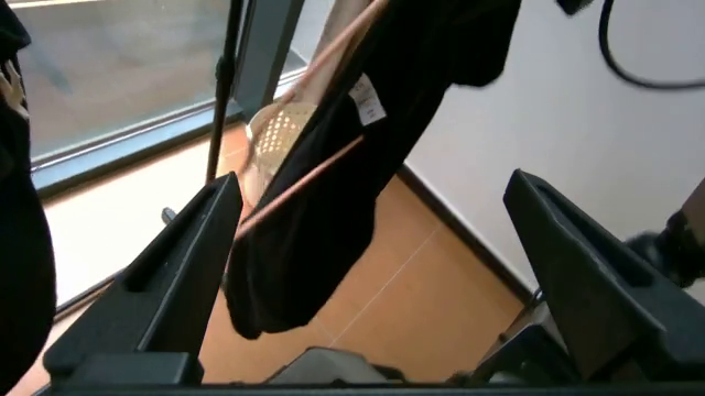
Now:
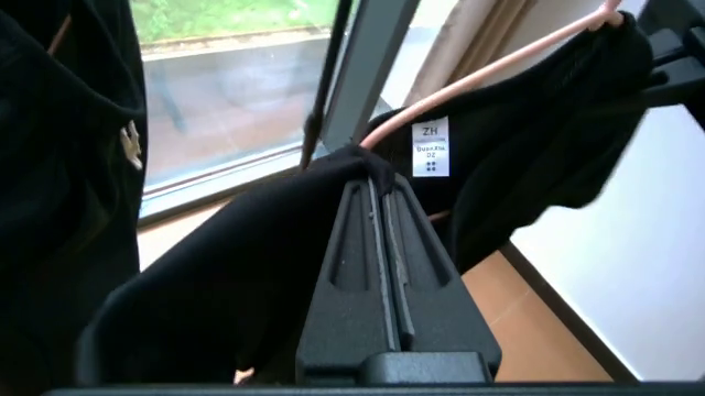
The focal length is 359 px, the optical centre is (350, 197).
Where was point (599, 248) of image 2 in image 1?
[494, 181]
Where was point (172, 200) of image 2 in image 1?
[68, 170]
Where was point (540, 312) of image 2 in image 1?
[450, 244]
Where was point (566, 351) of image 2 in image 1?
[473, 273]
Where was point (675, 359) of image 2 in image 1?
hidden
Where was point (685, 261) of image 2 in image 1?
[556, 184]
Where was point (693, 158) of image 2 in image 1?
[559, 98]
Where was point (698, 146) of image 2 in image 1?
[562, 87]
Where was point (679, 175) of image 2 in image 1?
[550, 112]
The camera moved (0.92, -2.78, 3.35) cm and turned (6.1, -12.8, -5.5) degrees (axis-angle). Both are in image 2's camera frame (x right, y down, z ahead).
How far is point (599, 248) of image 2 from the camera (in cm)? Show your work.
In image 1: (494, 181)
Lens distortion: small
Corrected for the turn = (494, 181) rotated by (-6.1, 12.8, 5.5) degrees = (598, 240)
Disparity in y = 240 - 248 = -8 px, too small to triangulate
Depth by eye ≈ 133.3 cm
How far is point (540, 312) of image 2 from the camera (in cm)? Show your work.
In image 1: (450, 244)
Lens distortion: small
Corrected for the turn = (450, 244) rotated by (-6.1, 12.8, 5.5) degrees = (540, 305)
Disparity in y = 305 - 312 = -7 px, too small to triangulate
Depth by eye ≈ 155.1 cm
